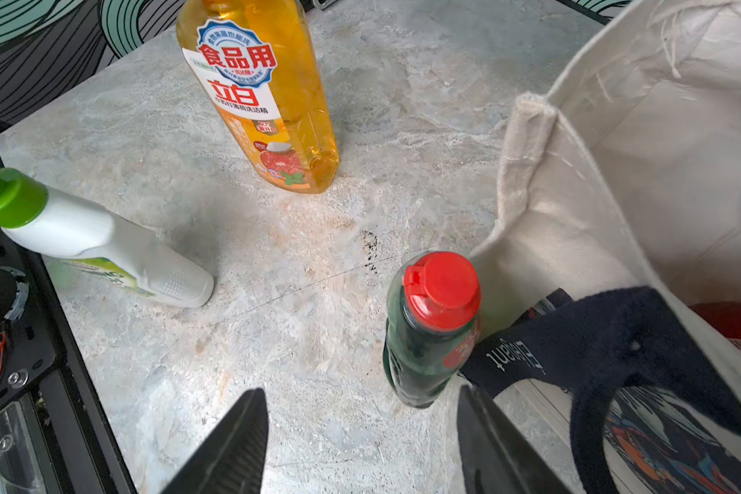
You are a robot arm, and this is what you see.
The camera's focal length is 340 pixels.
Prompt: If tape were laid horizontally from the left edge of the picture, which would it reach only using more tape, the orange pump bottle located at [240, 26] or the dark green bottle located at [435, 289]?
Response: The dark green bottle

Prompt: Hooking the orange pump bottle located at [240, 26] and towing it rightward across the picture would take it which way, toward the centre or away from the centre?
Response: Toward the centre

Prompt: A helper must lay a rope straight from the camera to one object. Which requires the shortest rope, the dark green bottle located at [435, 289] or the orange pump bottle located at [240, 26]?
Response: The dark green bottle

